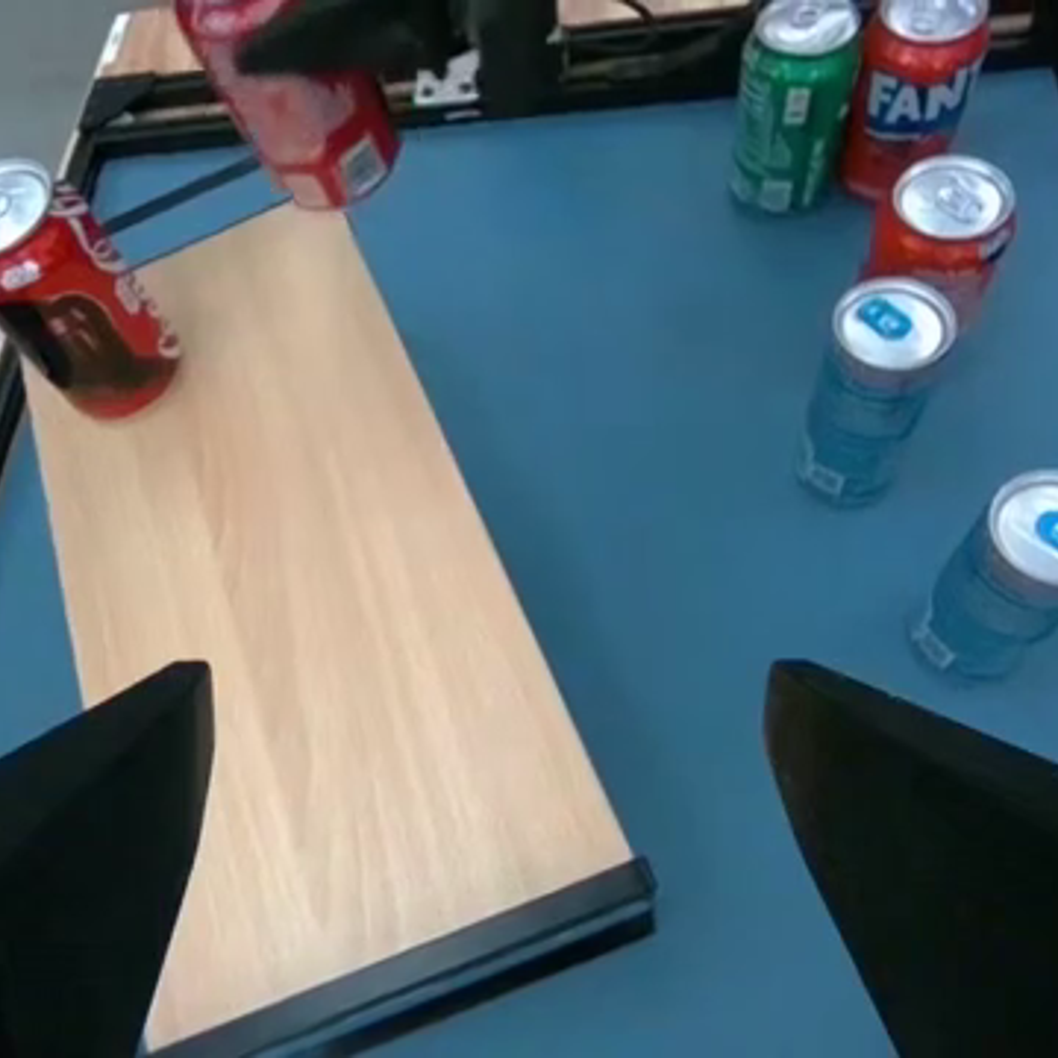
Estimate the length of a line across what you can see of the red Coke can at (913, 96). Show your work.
Real size ≈ 6.3 cm
Endpoints: (857, 86), (964, 106)
Apparent size = √((964 − 857)² + (106 − 86)²) = 109 px
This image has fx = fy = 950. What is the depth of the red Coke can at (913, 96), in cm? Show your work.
Distance from the camera = focal length × real size / apparent size = 950 × 6.3 / 109 = 54.9 cm
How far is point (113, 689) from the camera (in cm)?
42.8
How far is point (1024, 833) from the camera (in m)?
0.068
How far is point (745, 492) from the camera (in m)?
0.574
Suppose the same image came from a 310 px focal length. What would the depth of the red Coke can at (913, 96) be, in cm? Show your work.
Distance from the camera = focal length × real size / apparent size = 310 × 6.3 / 109 = 17.9 cm
